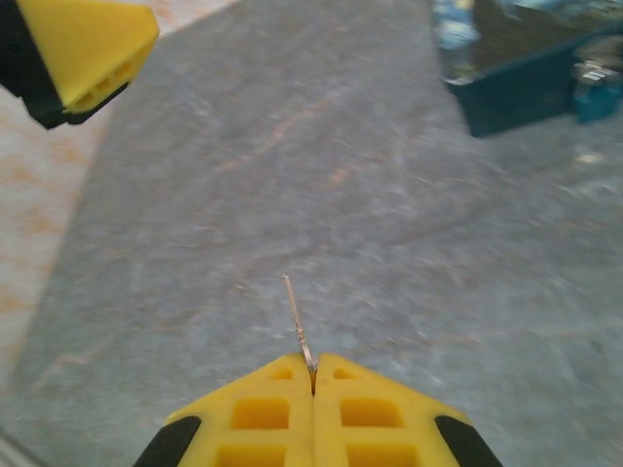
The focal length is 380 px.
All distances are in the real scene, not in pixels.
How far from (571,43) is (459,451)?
0.811 feet

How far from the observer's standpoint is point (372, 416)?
74 mm

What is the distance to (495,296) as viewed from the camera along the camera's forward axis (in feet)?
0.855

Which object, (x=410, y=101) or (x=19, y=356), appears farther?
(x=19, y=356)

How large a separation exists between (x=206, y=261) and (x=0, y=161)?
477 millimetres

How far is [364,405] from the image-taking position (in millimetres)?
72

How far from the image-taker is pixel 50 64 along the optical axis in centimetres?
18.0

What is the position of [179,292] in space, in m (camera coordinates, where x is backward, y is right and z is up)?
(-0.439, -0.157, -0.072)

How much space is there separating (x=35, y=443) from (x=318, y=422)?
0.615 metres

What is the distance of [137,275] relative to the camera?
1.627ft

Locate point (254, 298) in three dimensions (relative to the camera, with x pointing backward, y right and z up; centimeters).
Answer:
(-37.6, -6.0, -6.7)

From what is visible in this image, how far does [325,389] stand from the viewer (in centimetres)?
7.3

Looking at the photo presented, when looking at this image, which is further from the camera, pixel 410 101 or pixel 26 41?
pixel 410 101

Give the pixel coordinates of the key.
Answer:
(294, 313)

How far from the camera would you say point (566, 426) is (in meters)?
0.217

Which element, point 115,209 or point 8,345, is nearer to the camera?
point 115,209

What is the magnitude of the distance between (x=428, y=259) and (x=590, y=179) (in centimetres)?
12.0

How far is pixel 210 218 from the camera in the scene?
17.91 inches
